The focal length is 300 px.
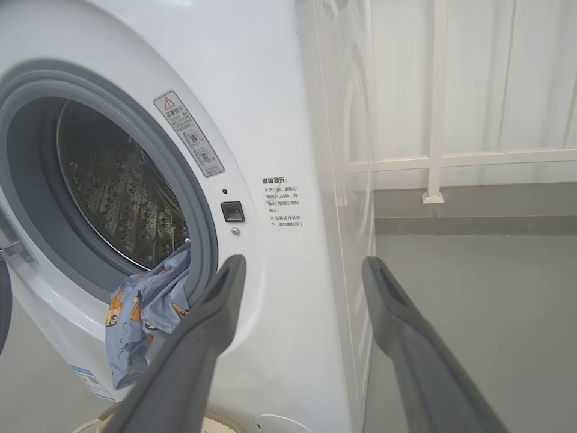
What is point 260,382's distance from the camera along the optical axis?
0.397 m

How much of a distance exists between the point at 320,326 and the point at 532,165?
116.2cm

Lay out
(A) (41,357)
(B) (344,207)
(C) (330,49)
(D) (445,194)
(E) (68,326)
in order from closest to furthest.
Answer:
1. (C) (330,49)
2. (B) (344,207)
3. (E) (68,326)
4. (A) (41,357)
5. (D) (445,194)

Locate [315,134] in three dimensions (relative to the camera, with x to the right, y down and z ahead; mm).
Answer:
(22, -64, 238)

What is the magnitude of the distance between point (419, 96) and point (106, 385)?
1.208m

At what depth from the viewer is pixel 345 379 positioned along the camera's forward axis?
0.344 metres

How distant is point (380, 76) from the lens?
1037 mm

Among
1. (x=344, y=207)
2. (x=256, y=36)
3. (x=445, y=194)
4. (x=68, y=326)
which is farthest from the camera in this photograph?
(x=445, y=194)

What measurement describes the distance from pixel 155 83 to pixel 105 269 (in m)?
0.363

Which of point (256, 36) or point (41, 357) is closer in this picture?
point (256, 36)

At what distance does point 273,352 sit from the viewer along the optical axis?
0.356 metres

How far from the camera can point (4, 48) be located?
0.314 meters

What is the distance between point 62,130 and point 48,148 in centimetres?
3.4

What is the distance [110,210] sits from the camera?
0.663 meters

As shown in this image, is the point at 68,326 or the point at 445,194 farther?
the point at 445,194

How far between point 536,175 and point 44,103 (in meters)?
1.390

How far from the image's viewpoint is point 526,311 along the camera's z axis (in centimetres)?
66.6

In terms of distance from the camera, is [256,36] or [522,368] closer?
[256,36]

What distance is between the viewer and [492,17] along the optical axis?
87.3 centimetres

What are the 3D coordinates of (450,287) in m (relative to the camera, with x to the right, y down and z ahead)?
(0.456, 0.198, 0.801)

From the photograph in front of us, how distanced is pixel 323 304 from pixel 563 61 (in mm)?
1112

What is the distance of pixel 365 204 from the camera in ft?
1.710

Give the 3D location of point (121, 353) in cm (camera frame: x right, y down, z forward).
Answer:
(-23.1, 19.0, 39.8)
